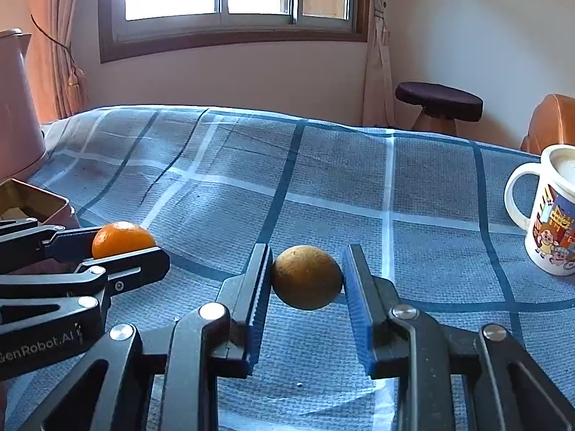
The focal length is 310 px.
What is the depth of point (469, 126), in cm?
207.7
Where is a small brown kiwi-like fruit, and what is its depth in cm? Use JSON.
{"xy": [305, 276], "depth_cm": 10.8}
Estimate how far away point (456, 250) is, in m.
0.24
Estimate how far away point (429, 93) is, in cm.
179.3
